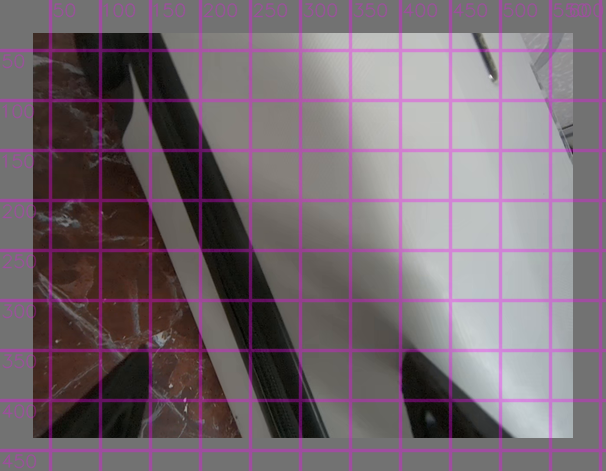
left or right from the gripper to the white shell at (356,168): right
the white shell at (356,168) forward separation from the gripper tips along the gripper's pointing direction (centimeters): 2
